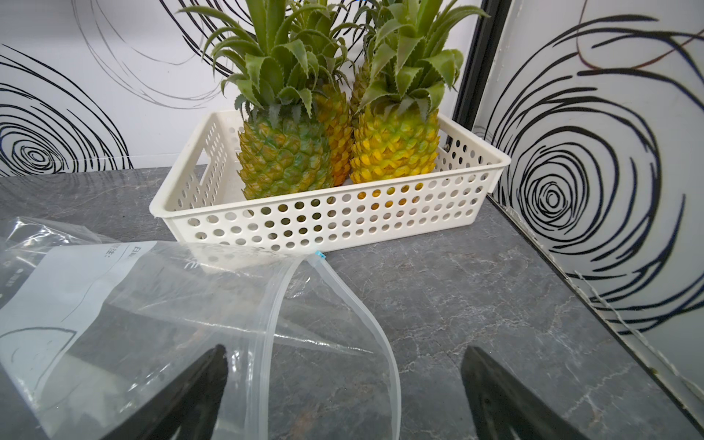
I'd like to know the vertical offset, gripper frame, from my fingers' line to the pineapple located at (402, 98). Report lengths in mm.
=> 80mm up
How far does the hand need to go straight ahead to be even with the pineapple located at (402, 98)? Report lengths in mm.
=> ~174mm
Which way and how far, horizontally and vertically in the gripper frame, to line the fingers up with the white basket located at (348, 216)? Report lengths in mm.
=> 2mm right, 20mm down
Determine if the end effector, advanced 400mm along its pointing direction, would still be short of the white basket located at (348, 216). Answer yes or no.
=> no
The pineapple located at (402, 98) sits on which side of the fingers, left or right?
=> right
